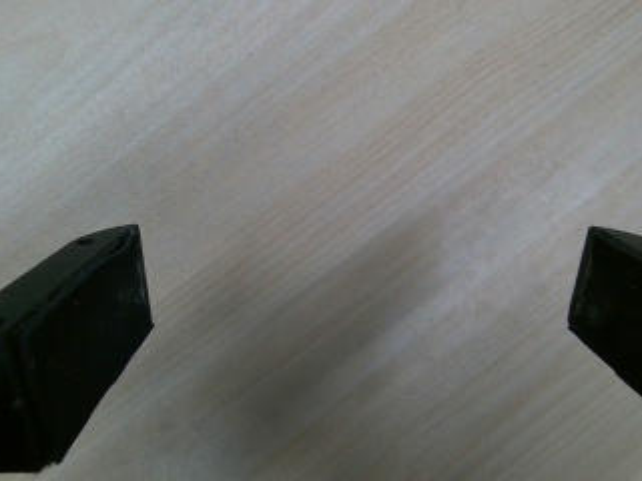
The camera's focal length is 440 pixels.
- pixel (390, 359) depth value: 13.1 cm
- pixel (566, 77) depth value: 13.5 cm
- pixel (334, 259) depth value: 12.8 cm
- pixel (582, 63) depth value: 13.6 cm
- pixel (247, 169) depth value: 12.4 cm
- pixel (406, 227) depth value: 13.1 cm
